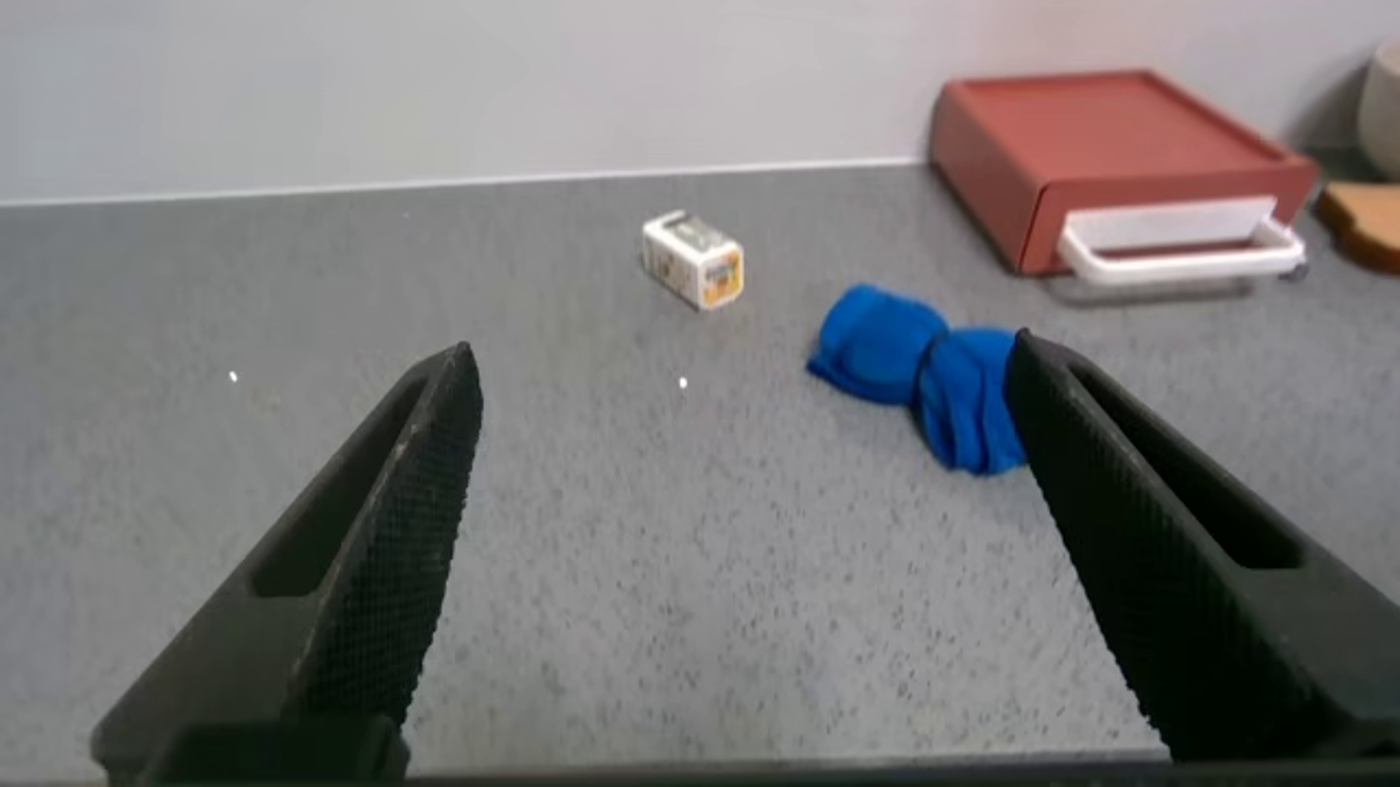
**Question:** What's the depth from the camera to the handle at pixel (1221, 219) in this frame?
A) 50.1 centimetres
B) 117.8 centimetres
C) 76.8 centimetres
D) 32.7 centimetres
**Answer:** A)

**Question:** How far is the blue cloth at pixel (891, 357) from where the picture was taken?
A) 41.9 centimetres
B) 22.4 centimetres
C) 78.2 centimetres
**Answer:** A)

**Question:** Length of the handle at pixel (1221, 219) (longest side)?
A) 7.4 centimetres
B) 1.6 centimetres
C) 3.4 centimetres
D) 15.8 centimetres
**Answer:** D)

